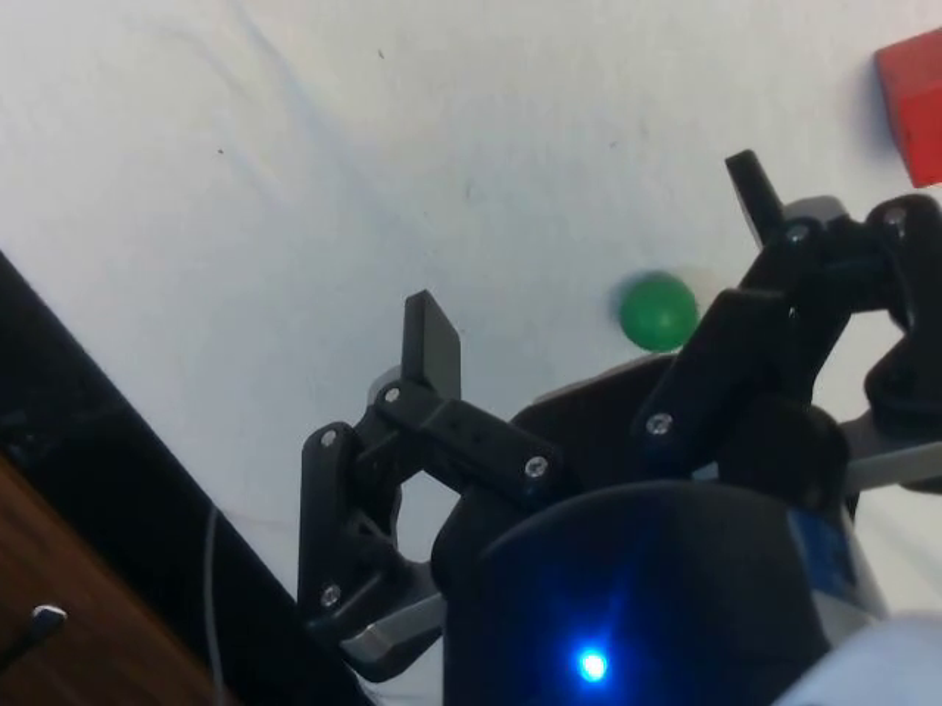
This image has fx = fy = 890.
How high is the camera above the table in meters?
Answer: 0.427 meters
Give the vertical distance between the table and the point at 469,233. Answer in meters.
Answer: 0.000 meters
